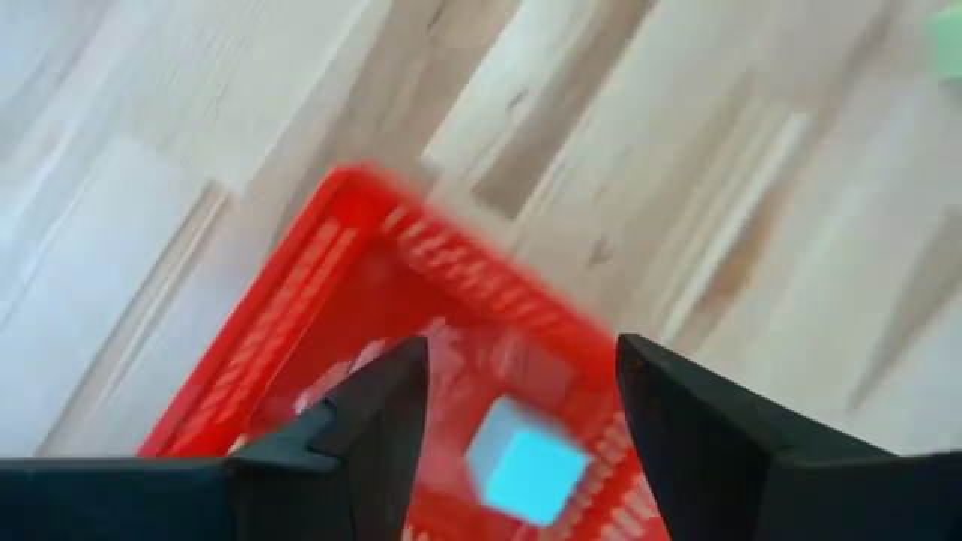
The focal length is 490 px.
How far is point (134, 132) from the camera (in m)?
0.162
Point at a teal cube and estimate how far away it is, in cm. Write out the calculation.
Pixel: (526, 465)
Endpoints: (474, 437), (570, 494)
Apparent size = √((570 − 474)² + (494 − 437)²) = 112 px
Real size ≈ 4.1 cm
Distance from the camera = focal length × real size / apparent size = 490 × 4.1 / 112 = 17.9 cm
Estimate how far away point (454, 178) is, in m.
0.186
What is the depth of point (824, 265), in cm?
22.4
